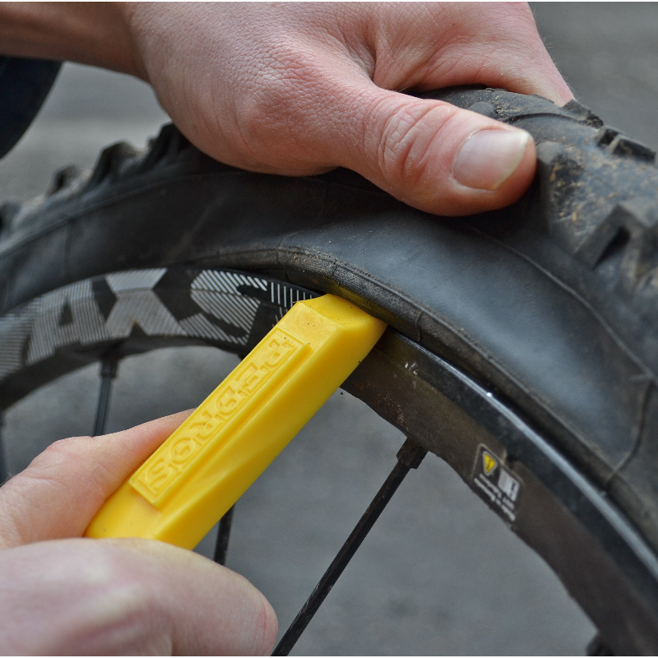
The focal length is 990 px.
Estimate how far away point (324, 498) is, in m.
0.478
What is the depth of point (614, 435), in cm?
19.7
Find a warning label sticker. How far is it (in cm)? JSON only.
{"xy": [496, 484], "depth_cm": 21.4}
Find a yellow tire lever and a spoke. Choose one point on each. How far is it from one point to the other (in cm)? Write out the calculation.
Yellow tire lever: pixel (240, 425), depth ≈ 22.1 cm
Spoke: pixel (105, 391), depth ≈ 34.8 cm
Gap in the image plane ≈ 5.9 cm
Depth gap = 34.8 − 22.1 = 12.7 cm
Total distance = √(gap in the image plane² + depth gap²) = √(5.9² + 12.7²) = 14.0 cm
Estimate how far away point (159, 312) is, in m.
0.313
